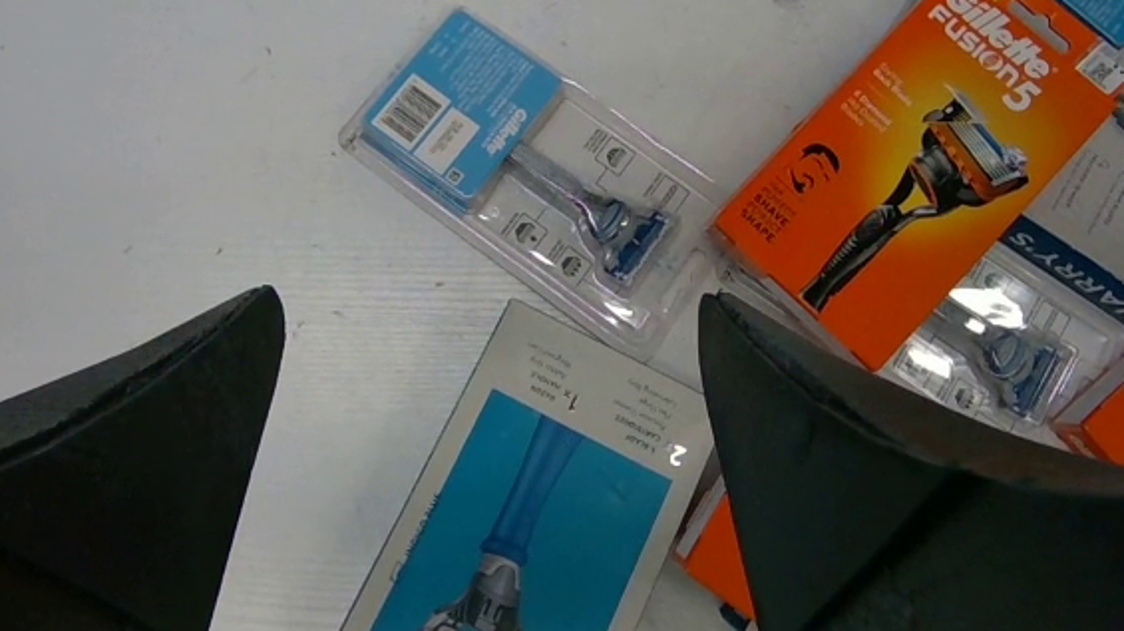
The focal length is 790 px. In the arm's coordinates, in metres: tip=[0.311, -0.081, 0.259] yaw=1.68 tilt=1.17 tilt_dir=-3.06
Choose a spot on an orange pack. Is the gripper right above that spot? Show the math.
Orange pack: at (888, 194)
Going straight down, the gripper lands at: (488, 382)
Offset right in the image ≈ 0.182 m
Offset up in the image ≈ 0.086 m
Image right, in the arm's axes = (cos(yaw), sin(yaw)) = (cos(1.68), sin(1.68)) = (-0.109, 0.994)
Image up, in the arm's axes = (-sin(yaw), cos(yaw)) = (-0.994, -0.109)
Move = offset right × image right + offset up × image up = 0.182 × (-0.109, 0.994) + 0.086 × (-0.994, -0.109) = (-0.105, 0.172) m
Goal = tip + move = (0.311, -0.081) + (-0.105, 0.172) = (0.206, 0.091) m
Length of the move = √((-0.105)² + 0.172²) = 0.202 m
Lined up (within 0.02 m)? 0.202 ≥ 0.02, so no
